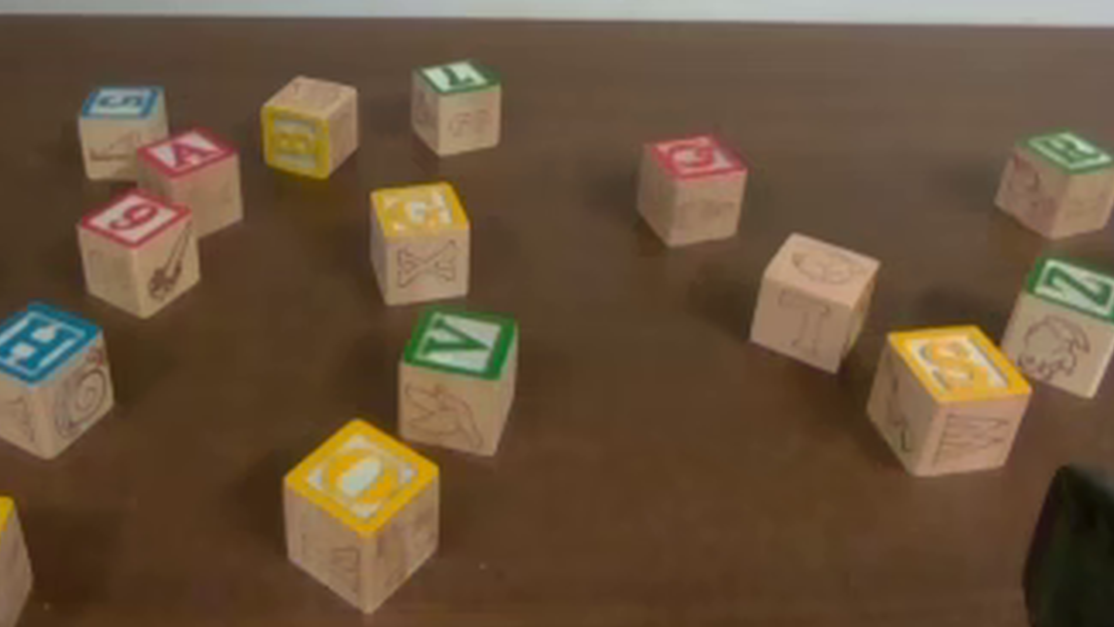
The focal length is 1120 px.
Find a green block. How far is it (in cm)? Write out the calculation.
Pixel: (461, 337)
Opposite edges: (413, 332), (507, 351)
Size in the image = sqrt((507 - 413)**2 + (351 - 332)**2) = 96 px
True size ~ 3.0 cm
Depth = focal length * true size / size in the image = 1120 * 3.0 / 96 = 35.0 cm
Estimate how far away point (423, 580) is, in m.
0.302
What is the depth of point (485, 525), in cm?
31.7
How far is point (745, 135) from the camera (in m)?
0.520
